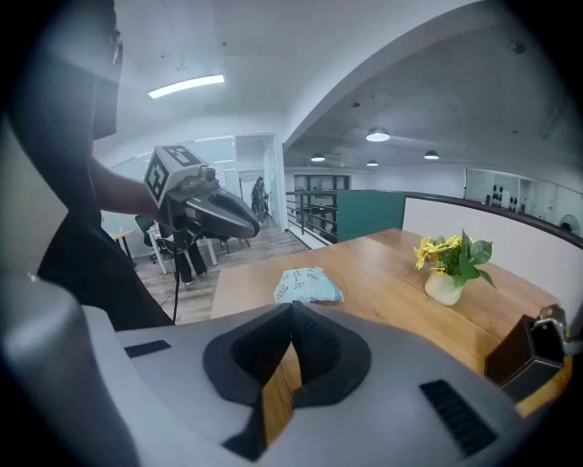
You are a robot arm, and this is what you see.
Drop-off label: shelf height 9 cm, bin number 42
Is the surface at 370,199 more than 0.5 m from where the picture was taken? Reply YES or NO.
YES
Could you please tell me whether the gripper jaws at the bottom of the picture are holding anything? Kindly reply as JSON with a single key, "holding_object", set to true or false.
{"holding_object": false}
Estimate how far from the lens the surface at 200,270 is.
1.71 m
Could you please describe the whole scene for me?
The view looks over a gripper with dark jaws towards a wooden table in a bright indoor space with white walls and ceiling lights. A few objects rest on the table, and a person stands on the left beside a handheld device with a black-and-white marker cube. Chairs, railings and a green panel can be seen in the background.
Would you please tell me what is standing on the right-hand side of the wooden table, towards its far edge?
It is a small pale pot holding yellow flowers and green leaves.
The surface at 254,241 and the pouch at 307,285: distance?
2.90 m
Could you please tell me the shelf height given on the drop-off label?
9 cm
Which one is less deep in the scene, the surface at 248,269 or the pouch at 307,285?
The pouch at 307,285
